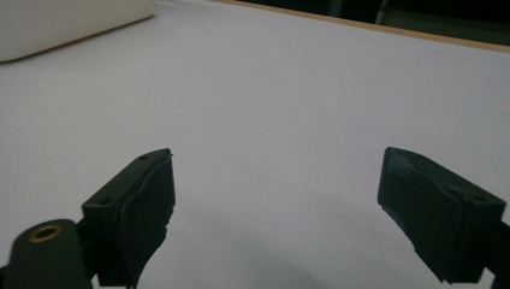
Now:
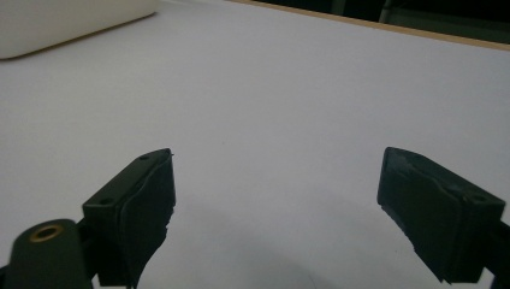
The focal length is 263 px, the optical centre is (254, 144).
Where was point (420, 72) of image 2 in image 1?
[416, 73]
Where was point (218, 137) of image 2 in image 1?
[216, 138]
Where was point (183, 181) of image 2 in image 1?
[182, 182]
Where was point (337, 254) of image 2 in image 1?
[335, 253]
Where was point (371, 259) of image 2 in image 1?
[369, 258]
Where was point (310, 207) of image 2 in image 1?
[309, 207]
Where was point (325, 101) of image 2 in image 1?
[323, 102]
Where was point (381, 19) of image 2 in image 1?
[378, 21]
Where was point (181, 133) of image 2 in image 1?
[179, 134]
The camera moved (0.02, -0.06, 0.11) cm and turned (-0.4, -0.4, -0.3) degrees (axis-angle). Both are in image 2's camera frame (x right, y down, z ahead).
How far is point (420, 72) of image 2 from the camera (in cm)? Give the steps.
Match in image 1: (416, 73)
Lens distortion: small
Corrected for the turn = (416, 73) rotated by (0.4, 0.4, 0.3) degrees = (419, 72)
Shift in x = 419 - 420 = -1 px, too small to triangulate
Estimated depth ≈ 27.5 cm
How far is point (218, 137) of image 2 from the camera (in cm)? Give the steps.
Match in image 1: (216, 138)
Lens distortion: small
Corrected for the turn = (216, 138) rotated by (0.4, 0.4, 0.3) degrees = (218, 136)
Shift in y = 136 - 137 = -1 px, too small to triangulate
Estimated depth ≈ 19.4 cm
